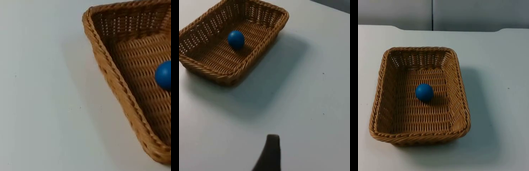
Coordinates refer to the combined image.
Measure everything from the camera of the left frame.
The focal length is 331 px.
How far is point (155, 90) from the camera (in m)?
0.527
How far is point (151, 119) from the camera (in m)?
0.491
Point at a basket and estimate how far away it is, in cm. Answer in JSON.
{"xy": [107, 64], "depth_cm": 48.7}
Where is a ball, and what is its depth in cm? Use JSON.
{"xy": [170, 74], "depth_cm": 50.1}
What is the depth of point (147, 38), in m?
0.604
